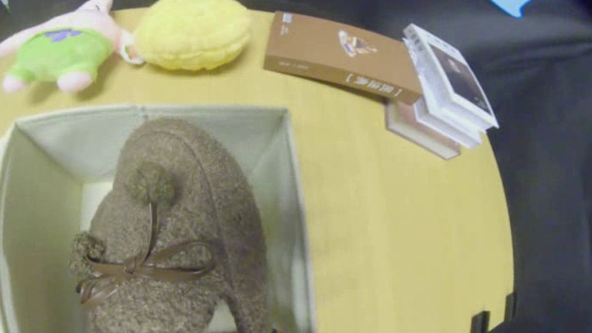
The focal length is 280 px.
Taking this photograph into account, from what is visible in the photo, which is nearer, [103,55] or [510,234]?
[103,55]

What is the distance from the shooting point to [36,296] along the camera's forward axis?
12.8 cm

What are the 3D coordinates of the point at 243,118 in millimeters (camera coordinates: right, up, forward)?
(-36, 40, 196)

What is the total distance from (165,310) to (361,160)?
0.391m

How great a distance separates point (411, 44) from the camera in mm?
559

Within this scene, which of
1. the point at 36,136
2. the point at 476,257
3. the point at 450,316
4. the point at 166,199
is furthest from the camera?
the point at 476,257

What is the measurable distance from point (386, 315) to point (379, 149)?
0.972ft

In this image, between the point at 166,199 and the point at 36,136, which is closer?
the point at 166,199

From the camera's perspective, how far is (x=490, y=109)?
512 mm

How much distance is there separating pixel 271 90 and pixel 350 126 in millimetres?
140

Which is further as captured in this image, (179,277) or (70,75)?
(70,75)

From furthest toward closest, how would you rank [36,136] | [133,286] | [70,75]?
1. [70,75]
2. [36,136]
3. [133,286]

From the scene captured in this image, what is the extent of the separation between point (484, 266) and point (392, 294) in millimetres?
280

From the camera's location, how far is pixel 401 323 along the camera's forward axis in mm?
341

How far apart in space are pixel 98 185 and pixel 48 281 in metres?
0.143

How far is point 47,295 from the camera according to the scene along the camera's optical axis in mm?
143

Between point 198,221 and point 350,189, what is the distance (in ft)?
1.054

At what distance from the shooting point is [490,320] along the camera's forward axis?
42.6cm

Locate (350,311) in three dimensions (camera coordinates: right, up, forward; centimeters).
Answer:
(7.7, -21.2, 32.0)

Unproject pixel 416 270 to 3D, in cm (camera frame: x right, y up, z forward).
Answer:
(19.4, -17.5, 38.8)

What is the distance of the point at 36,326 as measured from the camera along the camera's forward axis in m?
0.112

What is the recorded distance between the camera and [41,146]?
0.165 meters

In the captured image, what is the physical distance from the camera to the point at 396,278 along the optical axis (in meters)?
0.368
